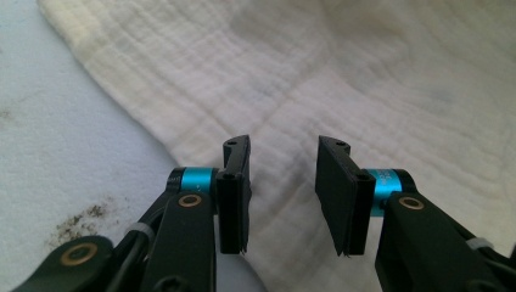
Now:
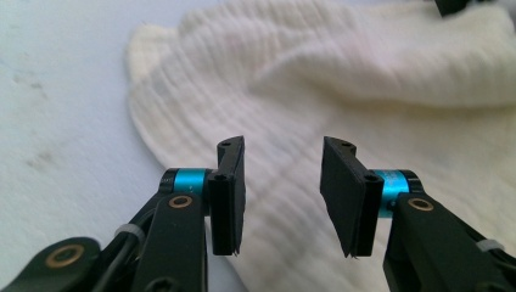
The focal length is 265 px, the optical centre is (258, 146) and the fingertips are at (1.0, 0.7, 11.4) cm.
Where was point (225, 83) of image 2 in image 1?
[197, 24]
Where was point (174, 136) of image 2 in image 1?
[144, 87]
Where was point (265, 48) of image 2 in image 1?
out of view
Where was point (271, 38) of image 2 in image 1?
out of view
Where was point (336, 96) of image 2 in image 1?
[326, 27]
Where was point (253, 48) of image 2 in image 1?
out of view
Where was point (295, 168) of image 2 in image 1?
[278, 110]
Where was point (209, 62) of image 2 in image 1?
[171, 9]
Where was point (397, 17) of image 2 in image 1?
out of view
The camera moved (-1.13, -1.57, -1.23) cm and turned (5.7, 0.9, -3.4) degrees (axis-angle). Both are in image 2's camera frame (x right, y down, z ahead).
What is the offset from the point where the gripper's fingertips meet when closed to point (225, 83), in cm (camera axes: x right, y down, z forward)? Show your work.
Same point in image 1: (197, 24)
Lens distortion: small
Corrected for the turn = (197, 24) rotated by (-5.7, -0.9, 3.4) degrees = (201, 51)
Shift in y = 51 - 83 = -32 px
Pixels from centre = 51 - 146 = -95 px
Depth = (focal length * move down - pixels from centre * move ahead) / shift = (265 * (-1.57) - (-95) * (-1.23)) / (-32) = (-416.05 - 116.85) / (-32) = -532.9 / (-32) = 16.7 cm
Right of the camera = (x - centre x) * depth / focal length = (225 - 258) * 16.7 / 265 = -2.1 cm
Down from the camera = (y - centre y) * depth / focal length = (83 - 146) * 16.7 / 265 = -4.0 cm
Offset = (right, down, depth) - fingertips = (-2.1, -4.0, 16.7) - (1.0, 0.7, 11.4) = (-3.1, -4.7, 5.3) cm
Between the fingers? no
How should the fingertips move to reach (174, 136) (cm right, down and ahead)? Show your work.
Same point in image 1: (144, 87)
Lens distortion: small
Corrected for the turn = (144, 87) rotated by (-5.7, -0.9, 3.4) degrees = (144, 107)
Shift in x = 144 - 174 = -30 px
Pixels from centre = 144 - 258 = -114 px
Depth = (focal length * move right - pixels from centre * move ahead) / shift = (265 * (-1.13) - (-114) * (-1.23)) / (-30) = (-299.45 - 140.22) / (-30) = -439.67 / (-30) = 14.7 cm
Right of the camera = (x - centre x) * depth / focal length = (174 - 258) * 14.7 / 265 = -4.7 cm
Down from the camera = (y - centre y) * depth / focal length = (136 - 146) * 14.7 / 265 = -0.6 cm
Offset = (right, down, depth) - fingertips = (-4.7, -0.6, 14.7) - (1.0, 0.7, 11.4) = (-5.7, -1.3, 3.3) cm
Between the fingers? no
